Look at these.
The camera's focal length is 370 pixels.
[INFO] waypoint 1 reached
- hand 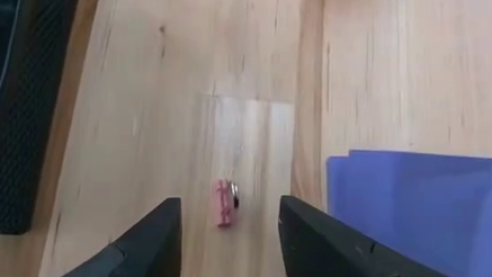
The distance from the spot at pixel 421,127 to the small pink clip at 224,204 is 8.2 centimeters.
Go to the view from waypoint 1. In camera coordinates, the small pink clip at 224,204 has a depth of 13.3 centimeters.
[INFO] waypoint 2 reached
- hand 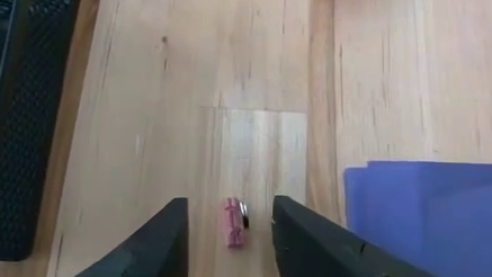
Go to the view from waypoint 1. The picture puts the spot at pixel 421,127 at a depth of 14.9 centimeters.
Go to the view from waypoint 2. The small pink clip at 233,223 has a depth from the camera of 12.5 centimeters.
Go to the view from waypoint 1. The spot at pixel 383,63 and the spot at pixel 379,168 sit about 4.6 centimeters from each other.
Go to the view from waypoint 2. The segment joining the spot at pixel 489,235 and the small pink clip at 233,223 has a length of 8.1 centimeters.
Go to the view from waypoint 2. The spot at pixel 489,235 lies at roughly 12.2 centimeters from the camera.
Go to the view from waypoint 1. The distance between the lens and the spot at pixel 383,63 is 15.6 centimeters.
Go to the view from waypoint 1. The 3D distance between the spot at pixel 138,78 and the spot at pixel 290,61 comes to 6.2 centimeters.
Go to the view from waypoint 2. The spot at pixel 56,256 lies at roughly 12.0 centimeters from the camera.
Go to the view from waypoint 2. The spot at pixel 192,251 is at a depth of 12.2 centimeters.
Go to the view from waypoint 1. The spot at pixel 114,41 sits 15.0 centimeters from the camera.
